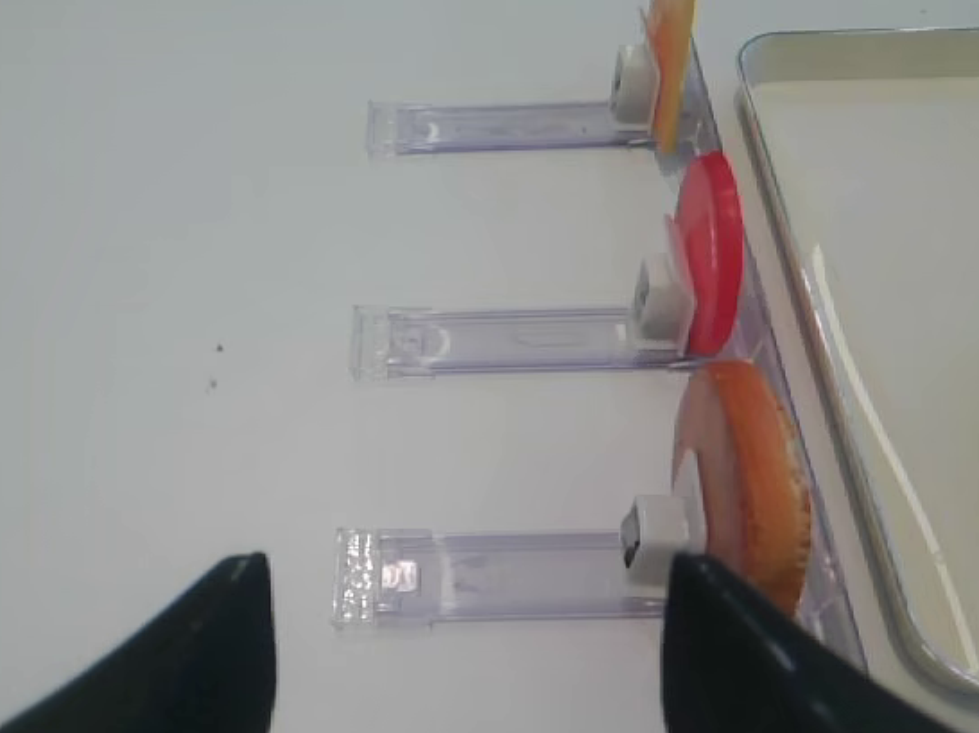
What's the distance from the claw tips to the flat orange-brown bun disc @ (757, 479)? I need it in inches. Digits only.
5.7
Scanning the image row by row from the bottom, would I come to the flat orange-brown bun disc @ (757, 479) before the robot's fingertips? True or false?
False.
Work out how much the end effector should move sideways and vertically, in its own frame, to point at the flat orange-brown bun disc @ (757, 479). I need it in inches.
right 3.2, down 1.7
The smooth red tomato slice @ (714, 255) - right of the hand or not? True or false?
True.
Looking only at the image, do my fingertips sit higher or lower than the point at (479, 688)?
Higher.
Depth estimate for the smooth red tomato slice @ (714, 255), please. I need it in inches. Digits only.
13.6
